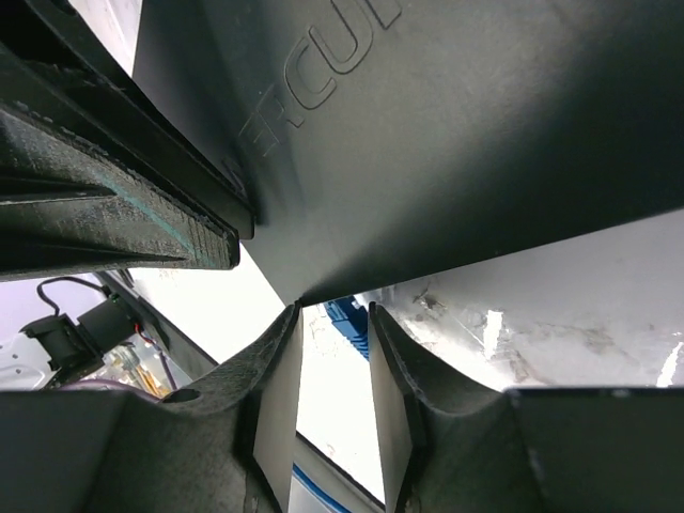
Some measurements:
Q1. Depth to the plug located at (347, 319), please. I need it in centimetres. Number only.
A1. 15.1

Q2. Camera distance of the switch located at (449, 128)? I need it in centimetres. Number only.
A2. 6.9

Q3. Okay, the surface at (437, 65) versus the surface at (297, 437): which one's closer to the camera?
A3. surface at (437, 65)

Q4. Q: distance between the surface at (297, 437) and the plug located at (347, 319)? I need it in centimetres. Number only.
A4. 25.5

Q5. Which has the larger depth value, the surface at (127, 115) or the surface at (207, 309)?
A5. surface at (207, 309)

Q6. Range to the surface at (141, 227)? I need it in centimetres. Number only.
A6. 11.4

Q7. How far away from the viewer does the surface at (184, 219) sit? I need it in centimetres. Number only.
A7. 11.2

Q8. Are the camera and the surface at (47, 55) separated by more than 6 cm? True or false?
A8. true

